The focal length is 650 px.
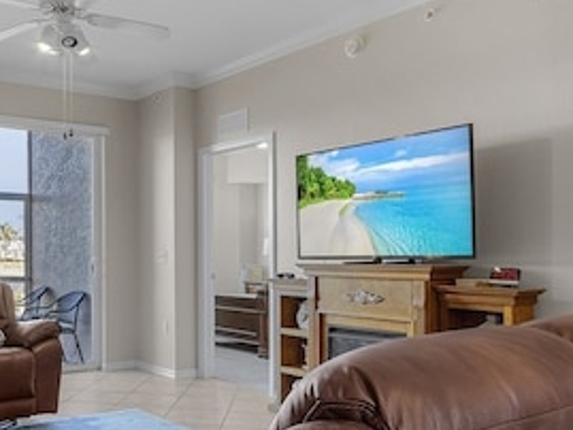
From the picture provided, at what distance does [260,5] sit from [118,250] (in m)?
2.76

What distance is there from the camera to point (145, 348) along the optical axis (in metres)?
6.13

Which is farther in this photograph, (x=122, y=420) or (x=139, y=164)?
(x=139, y=164)

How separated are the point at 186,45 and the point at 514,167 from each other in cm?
262

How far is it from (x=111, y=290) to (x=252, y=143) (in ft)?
6.44

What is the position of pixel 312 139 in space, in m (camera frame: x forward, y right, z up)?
(5.03, 0.15, 0.55)

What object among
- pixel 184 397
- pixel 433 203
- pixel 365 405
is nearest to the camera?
pixel 365 405

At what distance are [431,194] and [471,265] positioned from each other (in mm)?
492

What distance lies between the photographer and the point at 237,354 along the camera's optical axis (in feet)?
25.7

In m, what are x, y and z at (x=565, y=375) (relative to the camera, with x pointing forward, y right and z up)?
(1.12, 0.43, -0.26)

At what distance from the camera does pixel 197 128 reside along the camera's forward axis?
6.07m

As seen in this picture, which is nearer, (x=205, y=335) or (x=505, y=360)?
(x=505, y=360)

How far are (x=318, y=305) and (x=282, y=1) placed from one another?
79.0 inches

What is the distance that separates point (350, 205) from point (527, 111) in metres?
1.10

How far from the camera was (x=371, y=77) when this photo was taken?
467cm

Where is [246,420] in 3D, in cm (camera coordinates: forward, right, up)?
(436, -29, -140)

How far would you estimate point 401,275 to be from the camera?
3823mm

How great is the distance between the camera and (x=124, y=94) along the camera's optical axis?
20.7ft

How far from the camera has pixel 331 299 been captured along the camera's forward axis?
4.23 m

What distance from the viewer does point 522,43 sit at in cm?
395

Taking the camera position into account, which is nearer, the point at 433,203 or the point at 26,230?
the point at 433,203

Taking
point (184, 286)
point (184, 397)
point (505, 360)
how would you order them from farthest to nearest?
point (184, 286)
point (184, 397)
point (505, 360)

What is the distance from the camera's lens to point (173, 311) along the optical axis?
5.78m
